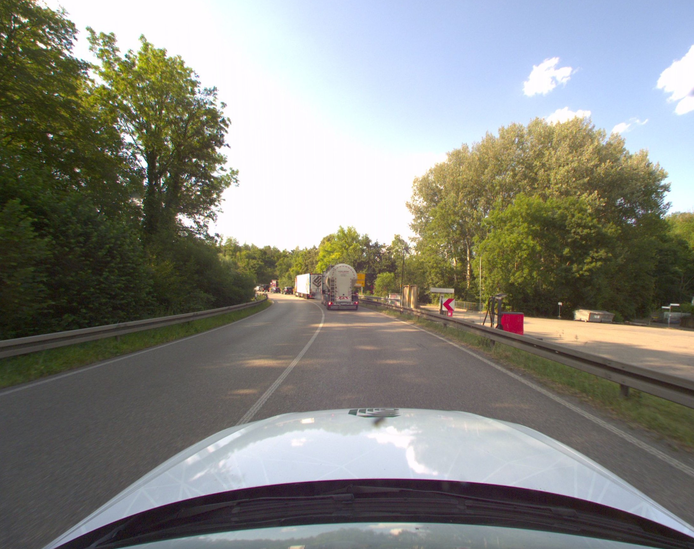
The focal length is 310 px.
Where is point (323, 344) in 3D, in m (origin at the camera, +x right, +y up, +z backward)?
(-0.65, -2.00, -8.79)

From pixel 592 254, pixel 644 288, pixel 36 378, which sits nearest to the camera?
pixel 36 378

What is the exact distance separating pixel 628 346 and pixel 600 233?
96.9 feet

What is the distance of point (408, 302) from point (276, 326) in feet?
35.6

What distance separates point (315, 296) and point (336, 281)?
22.9 m

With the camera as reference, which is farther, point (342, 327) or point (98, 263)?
point (342, 327)

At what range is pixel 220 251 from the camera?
25007 mm

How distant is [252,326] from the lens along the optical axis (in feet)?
46.0

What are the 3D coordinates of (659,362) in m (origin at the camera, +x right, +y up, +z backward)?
(10.51, -2.90, -9.44)

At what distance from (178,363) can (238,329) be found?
21.0 feet

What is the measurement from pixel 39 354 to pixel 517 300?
4119 centimetres

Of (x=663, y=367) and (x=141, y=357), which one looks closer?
(x=141, y=357)

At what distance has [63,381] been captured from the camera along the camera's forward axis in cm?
566

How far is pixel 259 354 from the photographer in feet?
25.5

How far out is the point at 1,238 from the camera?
723cm

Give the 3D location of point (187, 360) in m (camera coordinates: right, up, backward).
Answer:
(-3.56, -1.93, -7.16)

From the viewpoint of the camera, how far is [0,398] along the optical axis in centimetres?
491

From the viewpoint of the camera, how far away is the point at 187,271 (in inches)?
731

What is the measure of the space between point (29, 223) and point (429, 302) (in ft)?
174

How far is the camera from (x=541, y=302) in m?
37.7

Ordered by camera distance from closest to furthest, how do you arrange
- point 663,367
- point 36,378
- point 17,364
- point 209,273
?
point 36,378 < point 17,364 < point 663,367 < point 209,273

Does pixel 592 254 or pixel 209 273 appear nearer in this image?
pixel 209 273

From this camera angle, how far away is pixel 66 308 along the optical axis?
10.3m
